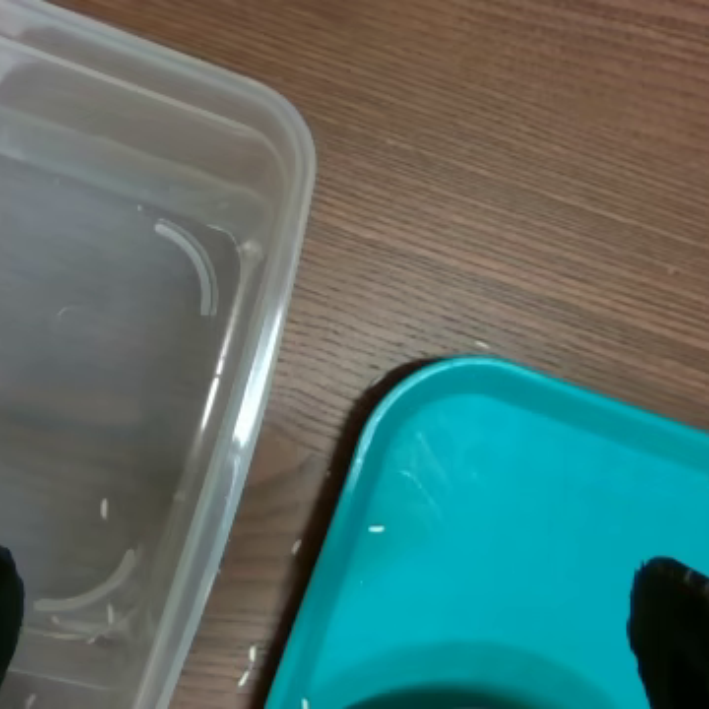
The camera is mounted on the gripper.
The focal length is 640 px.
Estimate the left/right move needed to align the gripper with the teal tray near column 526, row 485. Tell me briefly.
82 millimetres to the right.
How far is it, along the gripper's heading, from the fingertips to the teal tray? Tell me briefly.
Roughly 141 millimetres ahead of the tips.
